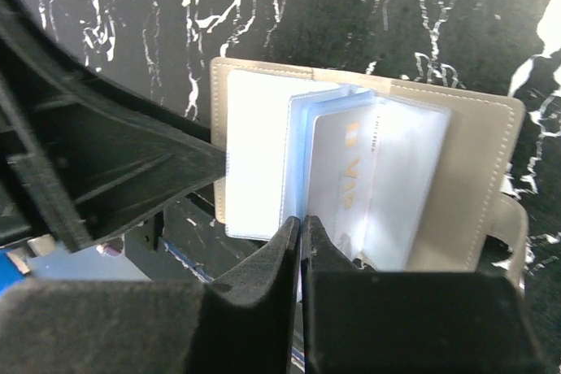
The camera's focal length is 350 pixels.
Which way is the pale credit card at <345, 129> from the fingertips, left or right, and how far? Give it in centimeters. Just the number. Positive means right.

+2.0

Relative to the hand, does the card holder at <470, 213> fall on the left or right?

right

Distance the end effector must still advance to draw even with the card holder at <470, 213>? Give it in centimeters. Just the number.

0.6

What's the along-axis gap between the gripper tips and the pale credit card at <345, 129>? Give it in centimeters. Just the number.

3.1

